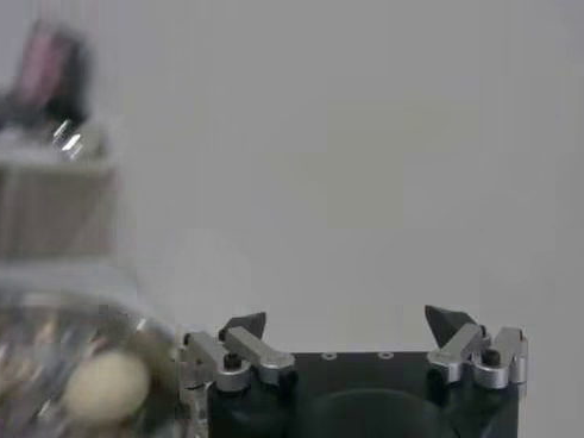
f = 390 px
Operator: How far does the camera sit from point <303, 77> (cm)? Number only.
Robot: 59.7
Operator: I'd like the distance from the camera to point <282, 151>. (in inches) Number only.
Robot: 24.7
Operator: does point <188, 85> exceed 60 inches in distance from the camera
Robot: No
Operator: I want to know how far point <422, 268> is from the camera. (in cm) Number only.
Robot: 46.7
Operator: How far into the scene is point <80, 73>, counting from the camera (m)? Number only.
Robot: 1.099
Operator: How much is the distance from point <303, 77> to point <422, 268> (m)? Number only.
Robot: 0.334
